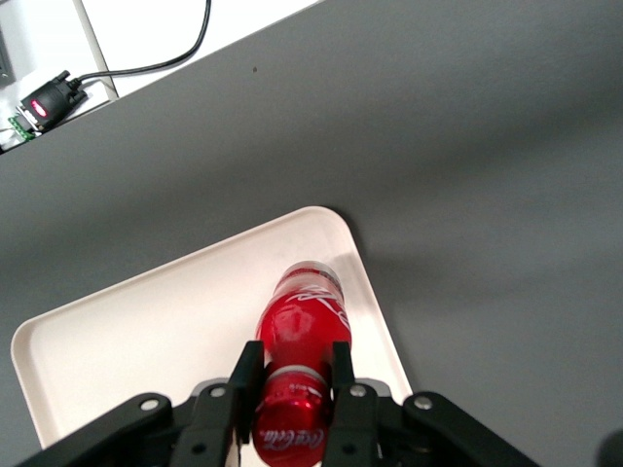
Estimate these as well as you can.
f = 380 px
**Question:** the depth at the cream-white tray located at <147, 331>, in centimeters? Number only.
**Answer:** 36.5

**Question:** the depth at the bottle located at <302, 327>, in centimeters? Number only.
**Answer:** 16.0

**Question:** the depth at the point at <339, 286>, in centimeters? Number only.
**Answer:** 24.0

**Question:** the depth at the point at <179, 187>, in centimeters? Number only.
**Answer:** 36.0

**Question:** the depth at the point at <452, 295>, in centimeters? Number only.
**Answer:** 33.1

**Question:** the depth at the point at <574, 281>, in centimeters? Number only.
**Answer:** 31.8

